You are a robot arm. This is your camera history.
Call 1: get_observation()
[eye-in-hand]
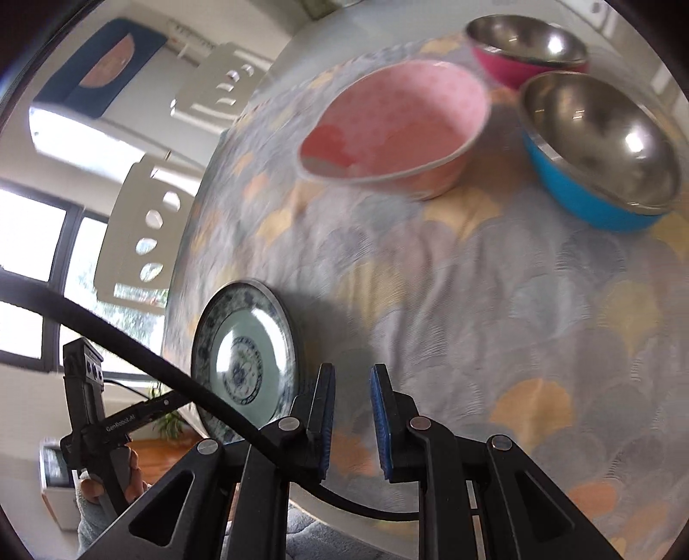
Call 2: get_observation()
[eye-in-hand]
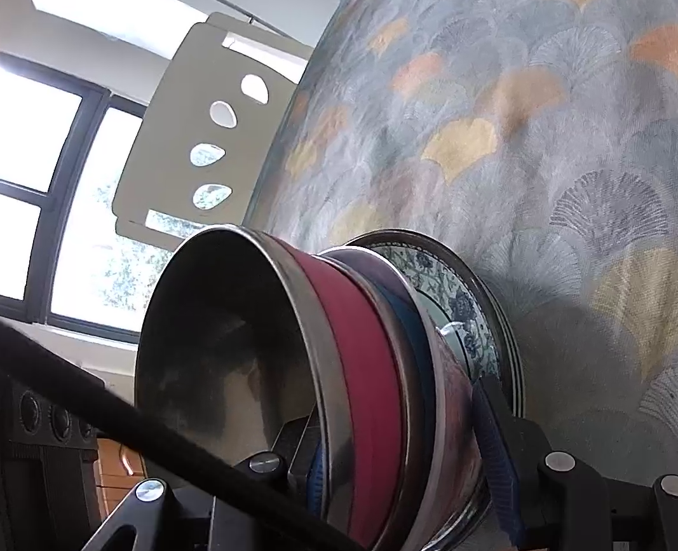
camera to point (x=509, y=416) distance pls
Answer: About 9.2 centimeters
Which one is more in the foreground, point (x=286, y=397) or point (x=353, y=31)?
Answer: Point (x=286, y=397)
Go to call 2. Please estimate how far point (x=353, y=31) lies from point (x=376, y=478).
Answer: About 41.9 centimeters
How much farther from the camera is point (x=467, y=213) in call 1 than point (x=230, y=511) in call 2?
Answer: 10.1 centimeters
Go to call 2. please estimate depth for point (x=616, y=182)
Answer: About 13.3 centimeters
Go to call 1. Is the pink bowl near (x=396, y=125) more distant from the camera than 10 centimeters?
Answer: Yes
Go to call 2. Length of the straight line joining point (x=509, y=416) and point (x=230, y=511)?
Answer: About 7.3 centimeters
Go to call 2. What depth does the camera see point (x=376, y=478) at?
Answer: About 8.5 centimeters
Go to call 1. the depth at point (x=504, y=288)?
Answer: About 14.7 centimeters
